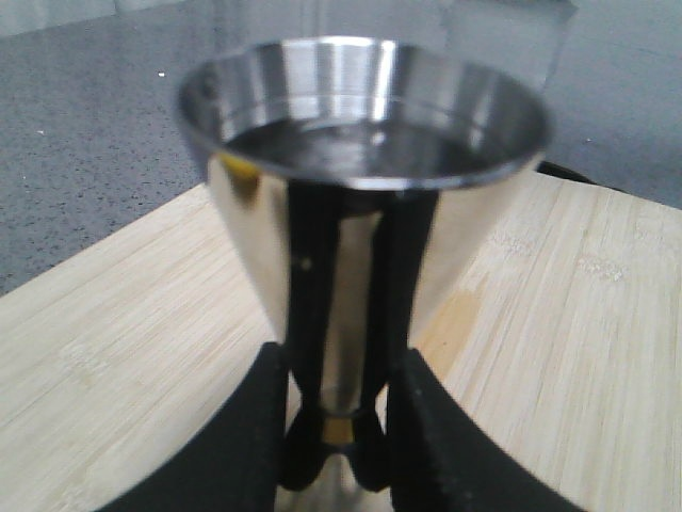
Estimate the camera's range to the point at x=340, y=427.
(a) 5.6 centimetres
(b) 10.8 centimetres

b

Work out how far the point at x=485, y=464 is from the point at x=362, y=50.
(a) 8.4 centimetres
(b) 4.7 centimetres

a

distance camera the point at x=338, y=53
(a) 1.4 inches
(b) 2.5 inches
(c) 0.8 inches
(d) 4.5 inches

d

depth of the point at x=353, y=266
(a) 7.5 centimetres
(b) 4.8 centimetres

a

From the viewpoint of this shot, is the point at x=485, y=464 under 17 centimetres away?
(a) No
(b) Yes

b

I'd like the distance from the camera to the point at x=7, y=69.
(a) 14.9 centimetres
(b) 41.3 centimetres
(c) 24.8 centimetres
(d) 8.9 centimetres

b

